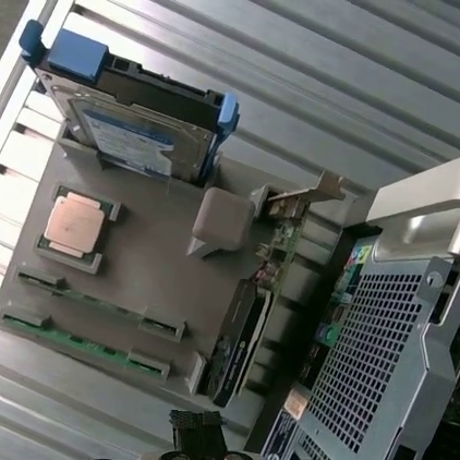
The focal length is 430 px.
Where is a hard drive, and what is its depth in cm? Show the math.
Position in the image: (160, 128)
Edges: (39, 76), (217, 146)
Size in the image = sqrt((217 - 39)^2 + (146 - 76)^2) = 191 px
Real size: about 10.5 cm
Depth = focal length * real size / size in the image = 430 * 10.5 / 191 = 23.6 cm
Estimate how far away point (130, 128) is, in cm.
26.2
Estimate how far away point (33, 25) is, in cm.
21.4
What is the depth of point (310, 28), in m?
0.391
